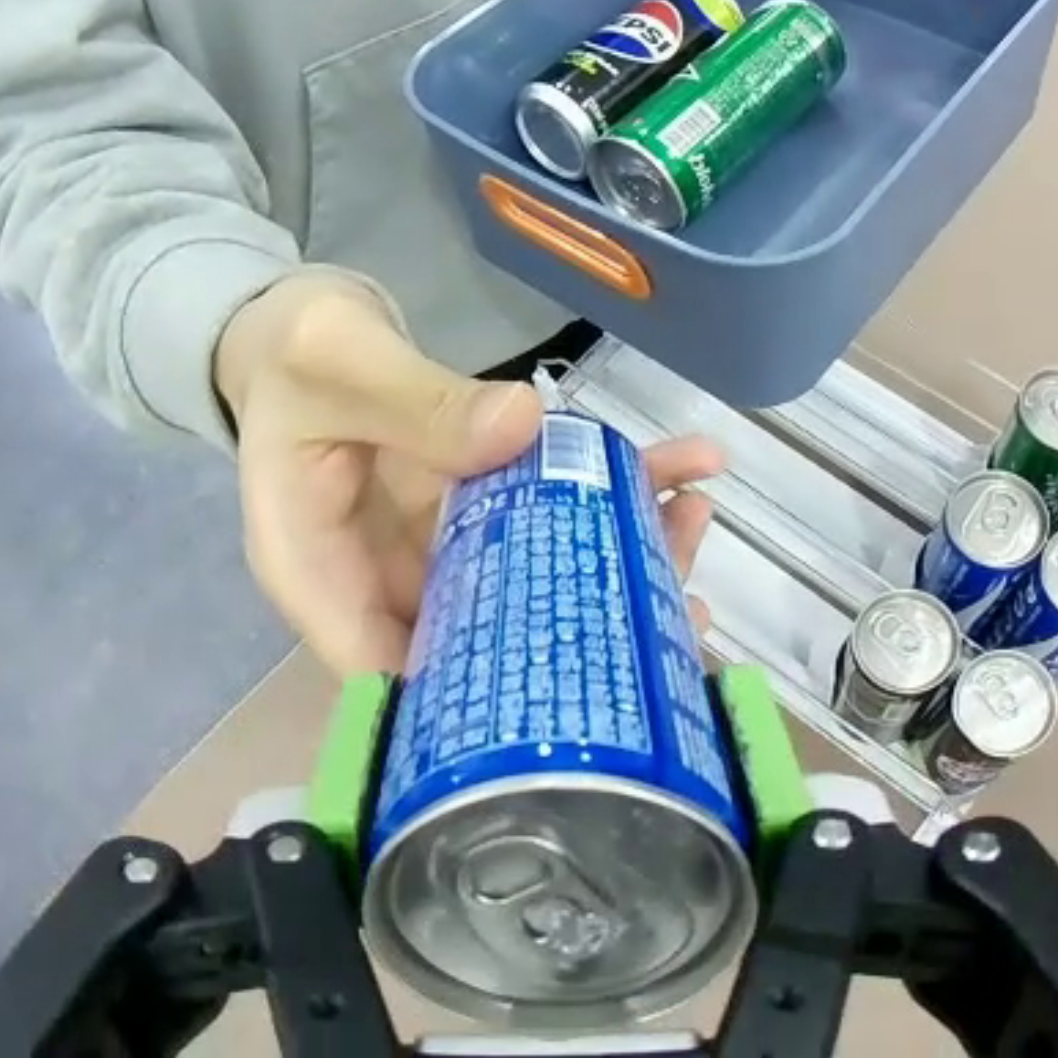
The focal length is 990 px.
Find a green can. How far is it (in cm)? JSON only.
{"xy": [661, 163], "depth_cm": 37.4}
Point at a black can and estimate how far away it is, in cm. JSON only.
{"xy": [631, 58], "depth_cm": 41.0}
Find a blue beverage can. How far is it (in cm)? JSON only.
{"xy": [990, 533], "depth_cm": 43.7}
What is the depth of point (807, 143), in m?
0.43
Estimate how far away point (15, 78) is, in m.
0.35
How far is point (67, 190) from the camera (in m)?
0.35
